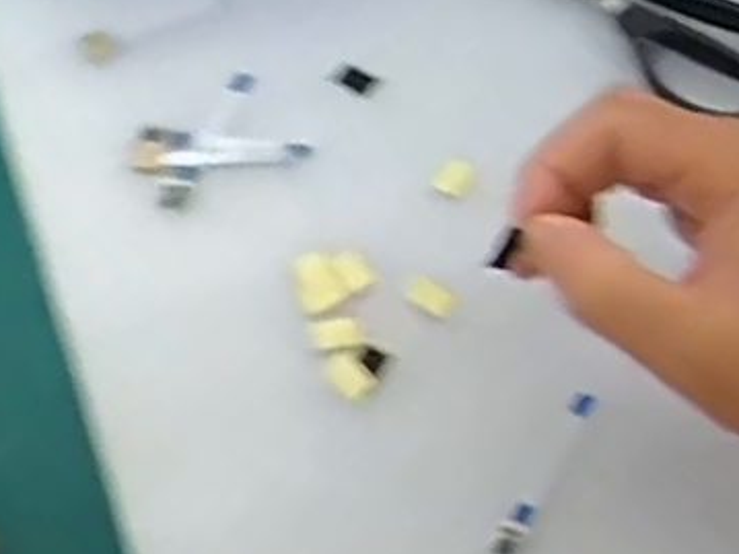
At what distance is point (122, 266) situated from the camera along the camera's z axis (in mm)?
447

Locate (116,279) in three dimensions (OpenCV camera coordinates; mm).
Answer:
(-84, 0, 445)

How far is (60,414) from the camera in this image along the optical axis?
43.1cm

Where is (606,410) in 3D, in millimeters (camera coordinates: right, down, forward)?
(76, 43, 424)

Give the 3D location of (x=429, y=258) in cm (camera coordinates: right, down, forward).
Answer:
(2.0, -0.6, 44.9)

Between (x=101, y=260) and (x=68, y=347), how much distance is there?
0.102ft

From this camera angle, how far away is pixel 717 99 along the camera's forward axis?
0.465m

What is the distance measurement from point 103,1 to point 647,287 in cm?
25.7

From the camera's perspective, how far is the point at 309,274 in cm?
44.2

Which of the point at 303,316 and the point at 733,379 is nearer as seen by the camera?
the point at 733,379

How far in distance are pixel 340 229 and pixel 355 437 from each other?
7.4cm

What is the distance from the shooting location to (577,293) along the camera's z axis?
13.47 inches

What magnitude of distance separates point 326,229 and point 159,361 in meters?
0.072

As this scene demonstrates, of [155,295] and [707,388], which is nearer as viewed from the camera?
[707,388]

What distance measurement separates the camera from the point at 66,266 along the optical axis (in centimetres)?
44.8

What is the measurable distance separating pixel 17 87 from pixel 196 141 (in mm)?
69

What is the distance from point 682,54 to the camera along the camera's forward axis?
18.50 inches

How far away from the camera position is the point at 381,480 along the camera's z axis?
0.421 m

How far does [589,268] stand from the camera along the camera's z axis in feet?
1.114

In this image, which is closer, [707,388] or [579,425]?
[707,388]

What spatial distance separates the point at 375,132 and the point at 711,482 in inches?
6.62
